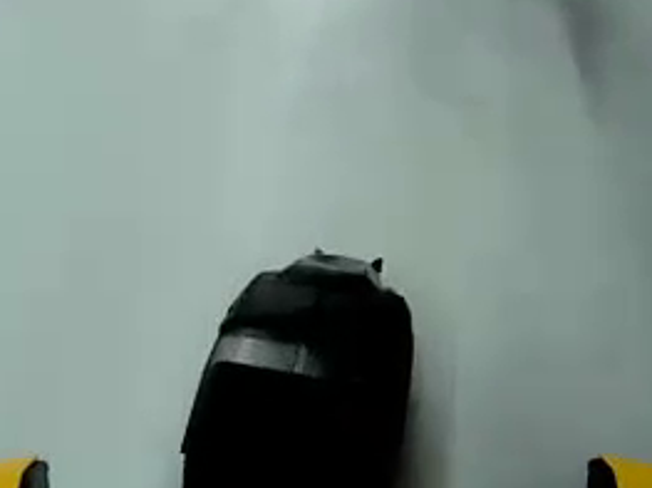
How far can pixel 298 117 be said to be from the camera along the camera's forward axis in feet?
0.862

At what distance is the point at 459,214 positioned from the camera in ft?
0.752

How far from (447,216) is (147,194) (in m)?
0.142

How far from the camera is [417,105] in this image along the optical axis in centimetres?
26.5

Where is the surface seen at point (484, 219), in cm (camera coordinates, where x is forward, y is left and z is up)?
(22.8, -7.1, 1.1)

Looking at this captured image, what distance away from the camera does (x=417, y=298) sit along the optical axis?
21.0cm

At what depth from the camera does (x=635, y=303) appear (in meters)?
0.202

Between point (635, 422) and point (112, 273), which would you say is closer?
point (635, 422)

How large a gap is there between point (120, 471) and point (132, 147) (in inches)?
6.41

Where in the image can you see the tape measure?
(296,427)

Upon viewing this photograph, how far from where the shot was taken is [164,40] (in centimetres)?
30.6

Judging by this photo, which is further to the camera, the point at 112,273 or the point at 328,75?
the point at 328,75

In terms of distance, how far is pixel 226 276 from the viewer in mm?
219

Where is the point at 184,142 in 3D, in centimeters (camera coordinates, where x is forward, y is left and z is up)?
(25.9, 7.3, 5.2)

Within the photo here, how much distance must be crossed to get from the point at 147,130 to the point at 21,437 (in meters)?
0.169

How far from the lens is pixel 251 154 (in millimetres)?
252

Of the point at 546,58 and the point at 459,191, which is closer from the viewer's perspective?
the point at 459,191

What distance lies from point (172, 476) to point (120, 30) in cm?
28.5
